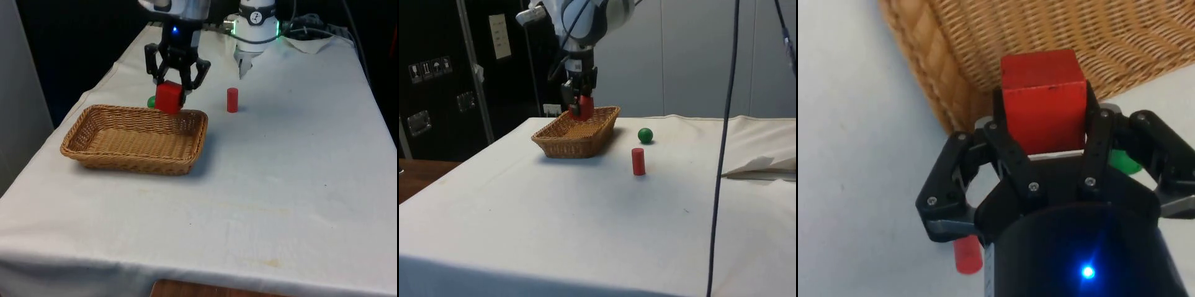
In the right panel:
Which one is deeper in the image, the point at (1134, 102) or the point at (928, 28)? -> point at (1134, 102)
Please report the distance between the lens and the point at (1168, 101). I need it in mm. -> 408
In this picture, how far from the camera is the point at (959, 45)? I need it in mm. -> 335
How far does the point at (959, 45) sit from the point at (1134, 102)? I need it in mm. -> 195
